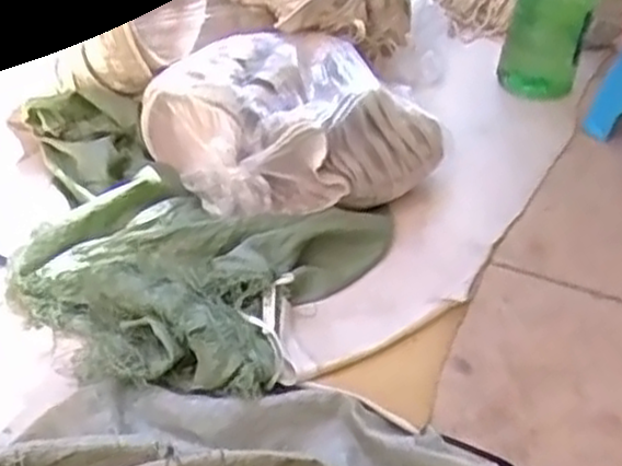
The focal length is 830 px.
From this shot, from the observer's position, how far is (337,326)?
3.688ft

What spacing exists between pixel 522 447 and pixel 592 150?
0.822m

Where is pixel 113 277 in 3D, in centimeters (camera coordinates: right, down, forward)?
(-26.0, 5.8, 107.7)

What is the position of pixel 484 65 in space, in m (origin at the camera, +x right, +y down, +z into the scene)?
(0.397, -0.385, 1.899)

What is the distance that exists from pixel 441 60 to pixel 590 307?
809 mm

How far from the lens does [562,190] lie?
149.9cm

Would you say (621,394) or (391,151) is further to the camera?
(391,151)

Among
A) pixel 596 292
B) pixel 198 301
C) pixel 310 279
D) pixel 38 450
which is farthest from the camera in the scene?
pixel 596 292

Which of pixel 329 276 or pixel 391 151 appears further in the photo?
pixel 391 151

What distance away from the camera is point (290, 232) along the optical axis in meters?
1.180

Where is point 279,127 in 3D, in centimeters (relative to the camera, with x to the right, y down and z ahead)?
(-4.7, -16.0, 124.7)

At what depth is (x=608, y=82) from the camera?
1.706 meters

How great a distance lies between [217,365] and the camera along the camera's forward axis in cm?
97.5

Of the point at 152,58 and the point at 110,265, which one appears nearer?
the point at 110,265

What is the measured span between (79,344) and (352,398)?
1.158 feet

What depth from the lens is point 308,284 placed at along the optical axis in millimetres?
1171

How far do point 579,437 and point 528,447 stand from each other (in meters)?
0.072

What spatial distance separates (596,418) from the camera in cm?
107.5

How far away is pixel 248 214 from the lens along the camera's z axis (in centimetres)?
128.2

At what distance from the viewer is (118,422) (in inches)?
35.93

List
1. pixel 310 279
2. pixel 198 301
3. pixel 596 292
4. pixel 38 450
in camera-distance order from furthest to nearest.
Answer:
pixel 596 292 → pixel 310 279 → pixel 198 301 → pixel 38 450

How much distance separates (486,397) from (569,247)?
38.1 cm

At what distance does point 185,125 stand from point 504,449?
0.682 m
